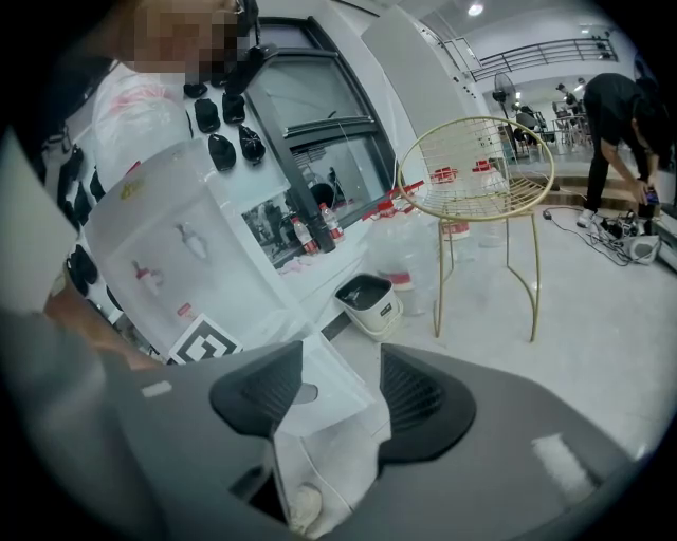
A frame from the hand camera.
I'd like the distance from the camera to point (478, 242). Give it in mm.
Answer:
796mm
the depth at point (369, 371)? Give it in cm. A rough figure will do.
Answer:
56cm
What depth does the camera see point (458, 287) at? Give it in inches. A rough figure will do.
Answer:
27in
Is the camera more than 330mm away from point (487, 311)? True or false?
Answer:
true
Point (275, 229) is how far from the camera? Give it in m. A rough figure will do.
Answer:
0.92m
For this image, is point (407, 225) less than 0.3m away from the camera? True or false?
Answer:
false
